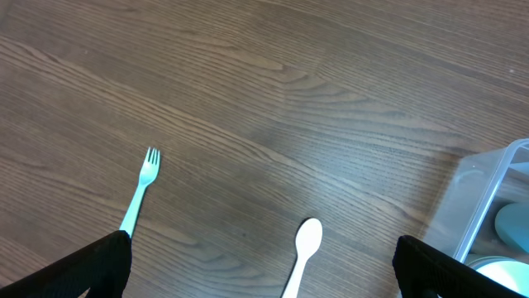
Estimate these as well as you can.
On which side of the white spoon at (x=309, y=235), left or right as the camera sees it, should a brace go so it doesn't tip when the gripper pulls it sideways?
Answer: left
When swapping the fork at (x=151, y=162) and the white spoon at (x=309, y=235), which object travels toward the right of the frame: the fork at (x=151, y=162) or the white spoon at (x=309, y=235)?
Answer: the fork
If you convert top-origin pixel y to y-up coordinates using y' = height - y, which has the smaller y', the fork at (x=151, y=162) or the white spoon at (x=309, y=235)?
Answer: the white spoon
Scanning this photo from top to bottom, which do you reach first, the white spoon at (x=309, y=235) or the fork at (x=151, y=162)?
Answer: the fork
